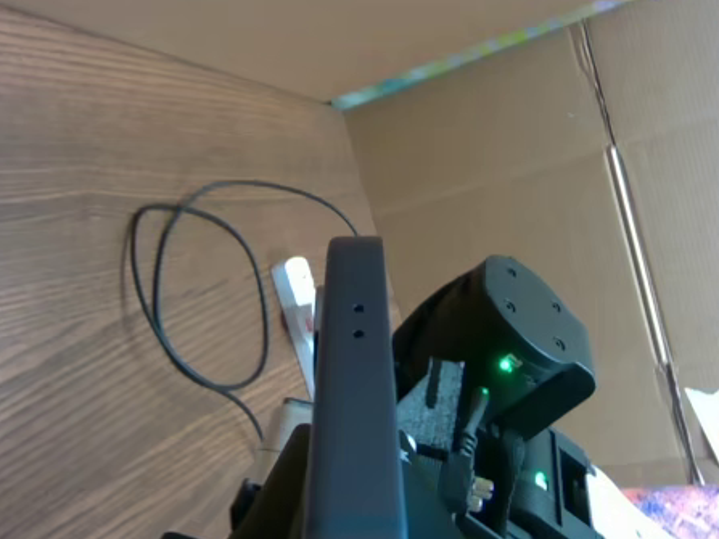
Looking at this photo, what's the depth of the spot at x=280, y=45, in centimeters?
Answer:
approximately 64.3 centimeters
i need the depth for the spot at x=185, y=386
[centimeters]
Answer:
approximately 49.0 centimeters
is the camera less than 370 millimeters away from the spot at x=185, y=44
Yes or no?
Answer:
no
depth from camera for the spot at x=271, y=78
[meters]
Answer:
approximately 0.740 meters
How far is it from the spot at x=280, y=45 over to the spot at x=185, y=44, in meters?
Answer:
approximately 0.124 meters
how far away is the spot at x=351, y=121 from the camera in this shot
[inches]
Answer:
approximately 39.8 inches
